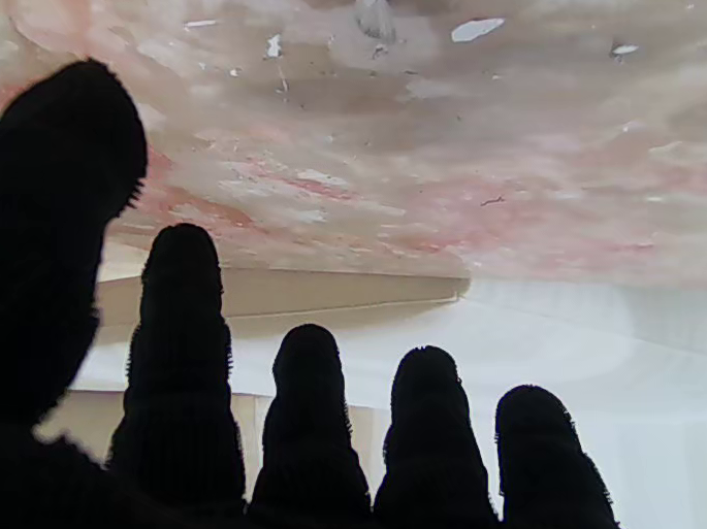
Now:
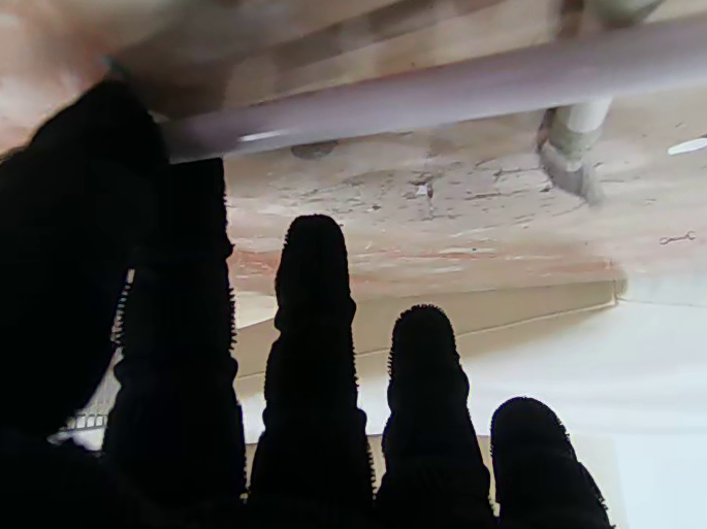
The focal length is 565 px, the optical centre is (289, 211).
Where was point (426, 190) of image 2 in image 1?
[277, 49]
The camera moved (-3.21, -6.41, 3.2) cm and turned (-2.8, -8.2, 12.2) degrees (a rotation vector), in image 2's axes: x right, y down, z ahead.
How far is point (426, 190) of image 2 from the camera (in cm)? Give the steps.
In image 1: (277, 49)
Lens distortion: small
Without the rotation = (277, 49) rotated by (2.8, 8.2, -12.2) degrees = (320, 16)
Parallax in y = 16 - 190 = -174 px
Pixels from centre = 16 - 211 = -195 px
Depth = (focal length * move down - pixels from centre * move ahead) / parallax = (565 * (-6.41) - (-195) * 3.2) / (-174) = (-3621.65 - (-624)) / (-174) = -2997.65 / (-174) = 17.2 cm
